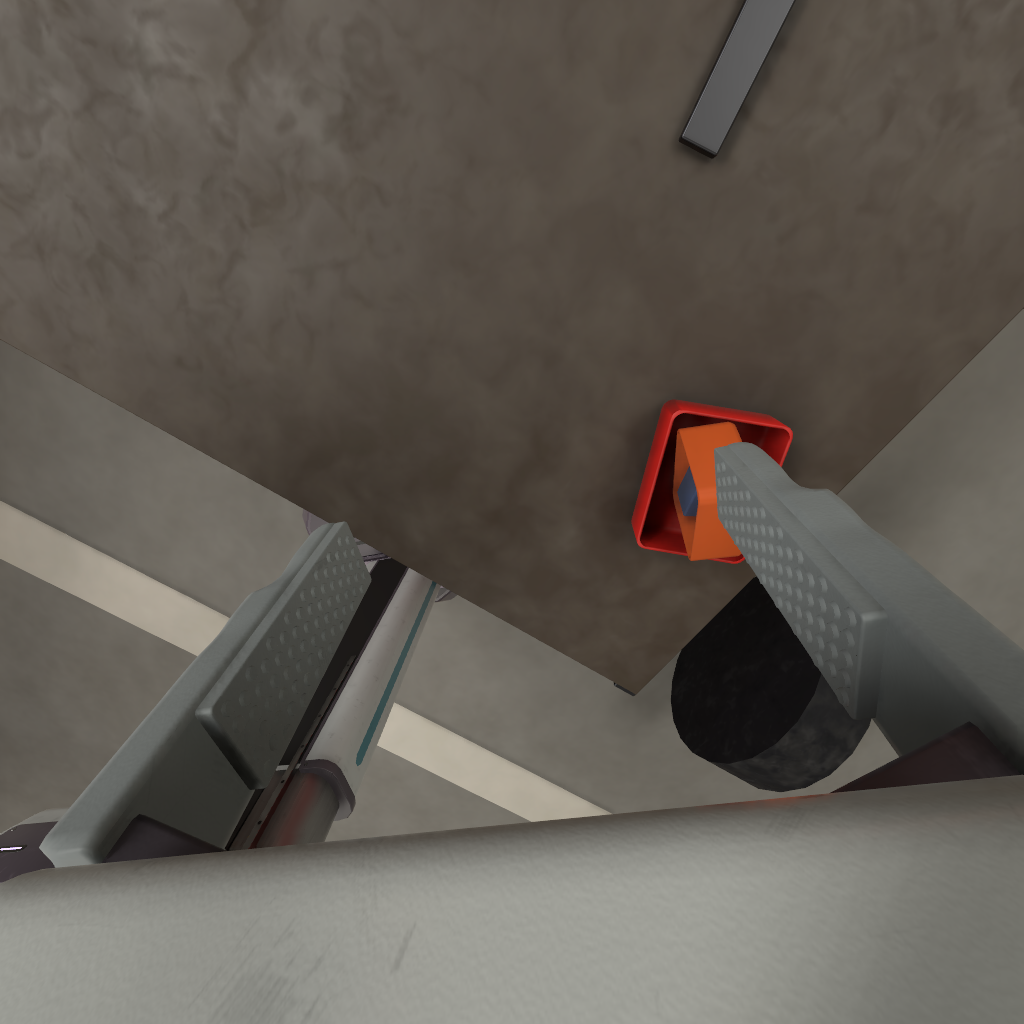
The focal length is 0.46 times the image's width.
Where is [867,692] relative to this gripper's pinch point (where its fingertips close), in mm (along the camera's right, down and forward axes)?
(50, 26, -68)

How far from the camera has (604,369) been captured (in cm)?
44.4

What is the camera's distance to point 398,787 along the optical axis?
6.936 ft

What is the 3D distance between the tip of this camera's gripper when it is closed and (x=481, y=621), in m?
1.625

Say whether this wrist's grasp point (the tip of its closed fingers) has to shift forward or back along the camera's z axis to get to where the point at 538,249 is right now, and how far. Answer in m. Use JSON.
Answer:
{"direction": "forward", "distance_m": 0.264}

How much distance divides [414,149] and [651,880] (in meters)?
0.475

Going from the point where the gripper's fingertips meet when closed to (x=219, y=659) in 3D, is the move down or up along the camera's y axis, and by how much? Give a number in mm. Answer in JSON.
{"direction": "down", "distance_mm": 27}

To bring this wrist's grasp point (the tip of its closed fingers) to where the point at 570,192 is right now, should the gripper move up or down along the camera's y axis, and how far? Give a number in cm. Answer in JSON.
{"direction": "up", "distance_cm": 25.0}

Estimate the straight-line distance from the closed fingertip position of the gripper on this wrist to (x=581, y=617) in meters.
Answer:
0.428

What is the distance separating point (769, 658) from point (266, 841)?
3.778ft

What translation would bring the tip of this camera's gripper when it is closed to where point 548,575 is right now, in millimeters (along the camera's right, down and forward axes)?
(34, 65, 389)

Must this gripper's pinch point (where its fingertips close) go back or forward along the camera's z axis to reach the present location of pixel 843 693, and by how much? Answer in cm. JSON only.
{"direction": "back", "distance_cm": 6.4}

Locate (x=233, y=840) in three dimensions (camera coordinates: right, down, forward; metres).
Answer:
(-0.360, 0.425, 0.653)

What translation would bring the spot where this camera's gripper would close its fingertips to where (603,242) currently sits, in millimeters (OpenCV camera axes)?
(68, -218, 257)

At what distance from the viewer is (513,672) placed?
1.804 m

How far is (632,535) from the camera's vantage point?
507 mm

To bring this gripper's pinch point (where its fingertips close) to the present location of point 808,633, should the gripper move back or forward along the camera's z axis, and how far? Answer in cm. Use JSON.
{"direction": "back", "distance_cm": 5.4}

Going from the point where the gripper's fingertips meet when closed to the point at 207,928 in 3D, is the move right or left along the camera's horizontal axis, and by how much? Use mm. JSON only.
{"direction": "left", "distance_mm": 30}

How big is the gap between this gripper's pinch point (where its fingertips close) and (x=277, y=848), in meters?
0.105

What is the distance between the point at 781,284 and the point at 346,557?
41.8 cm
